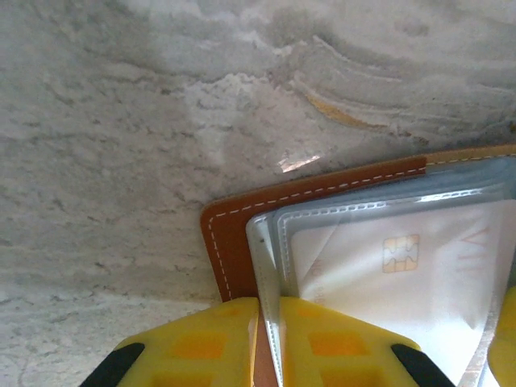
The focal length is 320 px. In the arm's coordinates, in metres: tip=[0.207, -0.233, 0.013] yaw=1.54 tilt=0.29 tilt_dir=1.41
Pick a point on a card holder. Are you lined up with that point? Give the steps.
Card holder: pixel (233, 233)
Where the gripper would land: (266, 313)
Offset right in the image ~ -0.008 m
Offset up in the image ~ 0.030 m
Image right, in the arm's axes = (cos(yaw), sin(yaw)) = (cos(1.54), sin(1.54)) = (0.031, 1.000)
Image up, in the arm's axes = (-sin(yaw), cos(yaw)) = (-1.000, 0.031)
Move = offset right * image right + offset up * image up = -0.008 * (0.031, 1.000) + 0.030 * (-1.000, 0.031) = (-0.030, -0.007) m
New position = tip + move = (0.207, -0.233) + (-0.030, -0.007) = (0.177, -0.240) m
Distance to move = sqrt((-0.030)**2 + (-0.007)**2) = 0.031 m
Lined up (within 0.02 m)? 0.031 >= 0.02, so no
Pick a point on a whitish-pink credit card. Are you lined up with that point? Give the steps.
Whitish-pink credit card: pixel (402, 273)
Where the gripper would land: (266, 313)
Offset right in the image ~ 0.037 m
Offset up in the image ~ 0.014 m
Image right, in the arm's axes = (cos(yaw), sin(yaw)) = (cos(1.54), sin(1.54)) = (0.031, 1.000)
Image up, in the arm's axes = (-sin(yaw), cos(yaw)) = (-1.000, 0.031)
Move = offset right * image right + offset up * image up = 0.037 * (0.031, 1.000) + 0.014 * (-1.000, 0.031) = (-0.013, 0.037) m
New position = tip + move = (0.207, -0.233) + (-0.013, 0.037) = (0.194, -0.196) m
Distance to move = sqrt((-0.013)**2 + 0.037**2) = 0.039 m
Lined up (within 0.02 m)? 0.039 >= 0.02, so no
